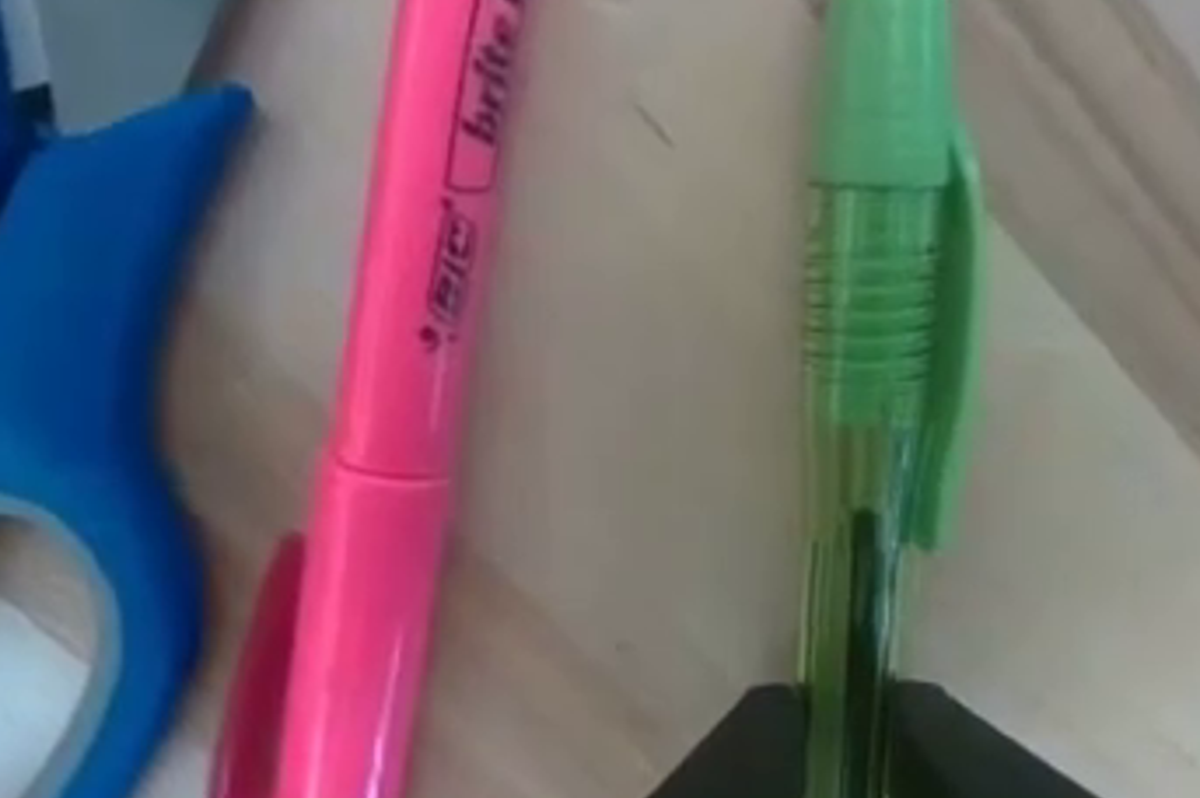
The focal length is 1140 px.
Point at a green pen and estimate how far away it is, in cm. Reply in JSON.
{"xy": [893, 218], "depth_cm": 9.3}
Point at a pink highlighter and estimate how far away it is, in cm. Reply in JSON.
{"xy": [313, 761], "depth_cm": 10.2}
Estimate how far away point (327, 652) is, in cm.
10.0
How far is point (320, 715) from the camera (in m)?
0.101
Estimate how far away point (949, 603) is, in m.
0.109
